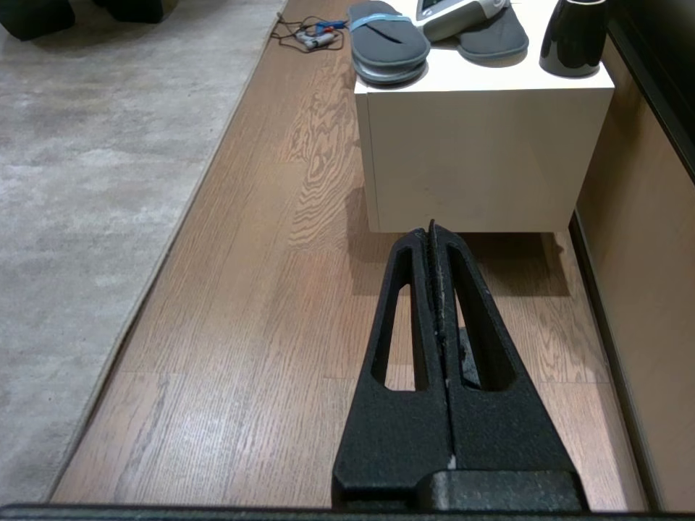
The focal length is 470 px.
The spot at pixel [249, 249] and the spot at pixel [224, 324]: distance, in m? Best guess: 0.198 m.
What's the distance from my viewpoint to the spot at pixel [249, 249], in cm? Its depth is about 105.9 cm.
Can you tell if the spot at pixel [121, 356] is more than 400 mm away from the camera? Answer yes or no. Yes.
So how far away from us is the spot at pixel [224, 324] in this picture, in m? Somewhere near 0.931 m.
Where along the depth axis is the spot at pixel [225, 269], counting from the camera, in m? 1.027 m, roughly.
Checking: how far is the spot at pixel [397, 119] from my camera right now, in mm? I'd say 712 mm.
